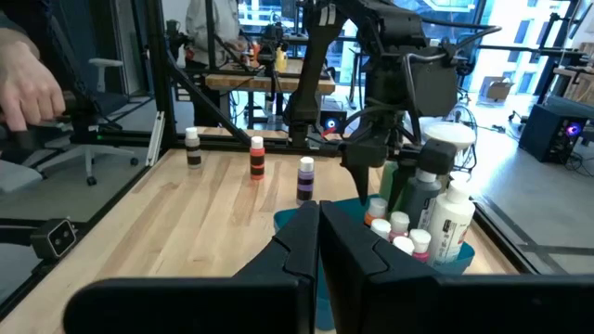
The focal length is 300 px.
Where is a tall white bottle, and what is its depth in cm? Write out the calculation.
Pixel: (452, 212)
Endpoints: (437, 265), (461, 182)
Size in the image = √((461 - 437)² + (265 - 182)²) = 86 px
Actual size ≈ 11.8 cm
Distance = focal length · actual size / size in the image = 300 · 11.8 / 86 = 41.2 cm
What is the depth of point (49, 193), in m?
1.94
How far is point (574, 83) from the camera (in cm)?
271.7
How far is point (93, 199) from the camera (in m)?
1.89
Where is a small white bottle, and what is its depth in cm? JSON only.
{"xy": [380, 225], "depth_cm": 41.2}
